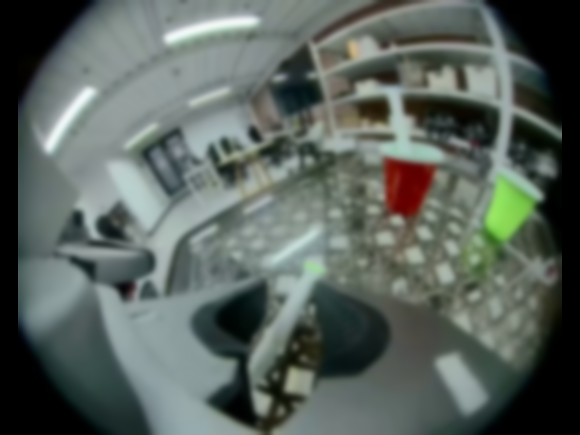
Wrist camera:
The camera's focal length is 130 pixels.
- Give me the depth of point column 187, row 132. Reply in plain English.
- The depth at point column 187, row 132 is 3.58 m.
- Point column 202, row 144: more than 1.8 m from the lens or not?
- yes
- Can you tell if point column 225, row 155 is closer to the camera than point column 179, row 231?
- yes
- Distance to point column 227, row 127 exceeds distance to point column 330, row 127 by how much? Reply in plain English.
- From the viewpoint, point column 227, row 127 is farther than point column 330, row 127 by approximately 1.86 m.
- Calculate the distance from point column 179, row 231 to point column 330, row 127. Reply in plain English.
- The actual distance between point column 179, row 231 and point column 330, row 127 is close to 3.77 m.
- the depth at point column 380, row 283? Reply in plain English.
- The depth of point column 380, row 283 is 0.10 m.
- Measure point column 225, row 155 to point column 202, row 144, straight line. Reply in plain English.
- The distance separating point column 225, row 155 and point column 202, row 144 is roughly 4.74 m.
